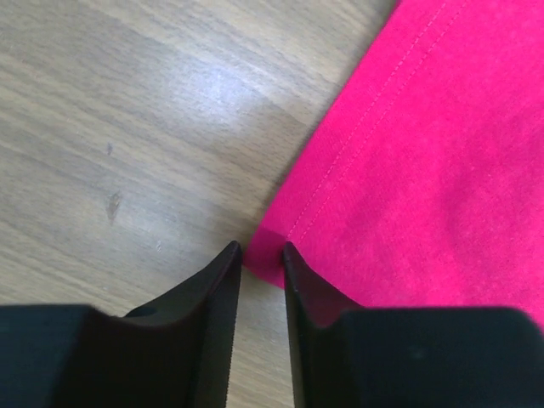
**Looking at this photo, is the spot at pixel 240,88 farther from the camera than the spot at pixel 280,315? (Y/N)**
N

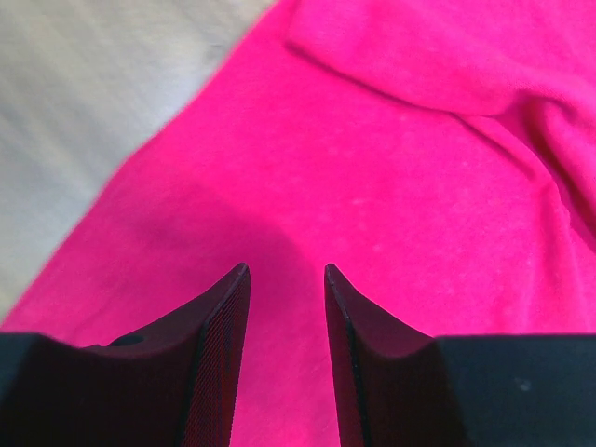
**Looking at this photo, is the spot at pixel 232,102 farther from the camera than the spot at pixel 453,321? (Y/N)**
N

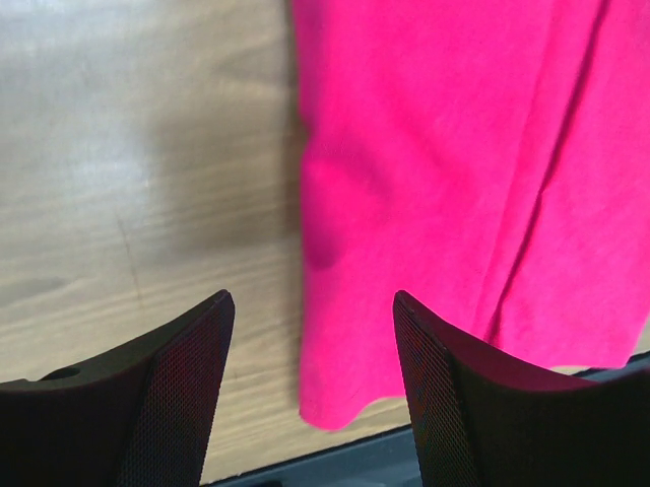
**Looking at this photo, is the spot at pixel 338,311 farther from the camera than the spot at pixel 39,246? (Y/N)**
Y

